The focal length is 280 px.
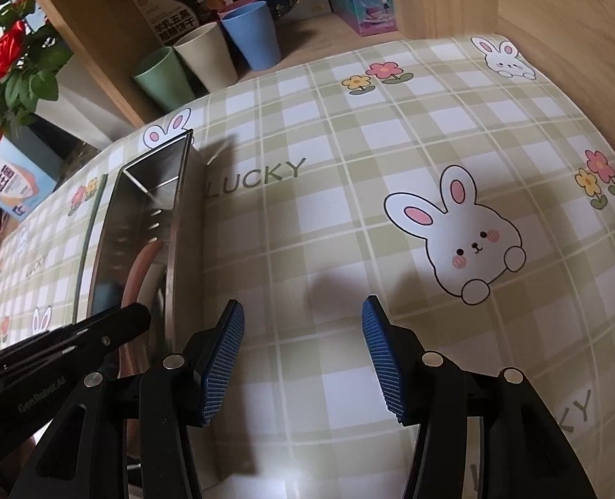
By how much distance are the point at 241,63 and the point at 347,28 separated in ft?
0.648

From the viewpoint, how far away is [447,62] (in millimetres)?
245

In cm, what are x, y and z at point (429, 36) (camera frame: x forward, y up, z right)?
(27.2, 28.0, 16.6)

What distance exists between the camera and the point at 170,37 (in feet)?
1.219

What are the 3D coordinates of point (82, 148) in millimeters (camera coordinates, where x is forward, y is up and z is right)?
(497, 240, -546)

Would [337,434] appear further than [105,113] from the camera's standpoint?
No

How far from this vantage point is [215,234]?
0.696ft

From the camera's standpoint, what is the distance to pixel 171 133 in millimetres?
302

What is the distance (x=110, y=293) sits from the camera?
0.189 m

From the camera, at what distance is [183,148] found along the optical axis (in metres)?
0.236

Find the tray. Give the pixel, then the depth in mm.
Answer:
[177,228], 173 mm

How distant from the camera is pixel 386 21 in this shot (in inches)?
12.87

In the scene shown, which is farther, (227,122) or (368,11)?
(368,11)

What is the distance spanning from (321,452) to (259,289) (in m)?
0.109

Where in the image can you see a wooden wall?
[581, 26]

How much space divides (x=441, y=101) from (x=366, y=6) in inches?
9.63

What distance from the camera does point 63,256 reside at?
278mm

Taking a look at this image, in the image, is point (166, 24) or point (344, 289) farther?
point (166, 24)

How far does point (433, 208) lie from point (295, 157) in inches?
4.68
